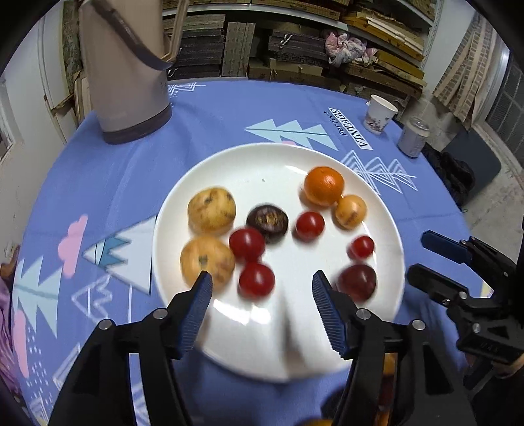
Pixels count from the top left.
If someone viewed this photo upside down, would the paper cup look higher than the red tomato at [246, 242] to them?
[1] yes [2] no
2
Pulling a string tight with the red tomato at [246, 242] as the anchor and the paper cup as the far end, which way does it stretch in the image, right or left?
[1] left [2] right
2
Consider two claims. First: the red tomato at [246, 242] is farther from the lens than the paper cup. Second: the paper cup is farther from the lens than the red tomato at [246, 242]. Which one is wrong, the first claim or the second claim?
[1] the second claim [2] the first claim
2
Suppose the red tomato at [246, 242] and the paper cup switched positions. On which side of the red tomato at [246, 242] would the paper cup then be, left or right?
[1] left [2] right
1
